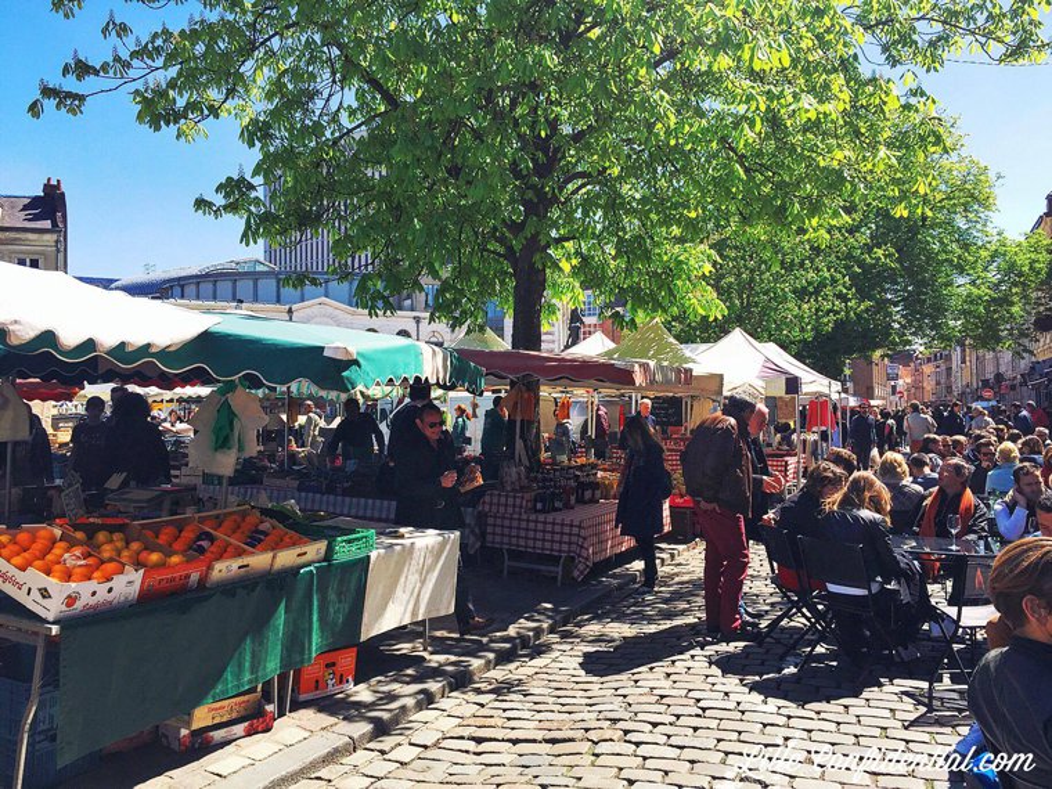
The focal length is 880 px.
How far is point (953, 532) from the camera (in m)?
6.918
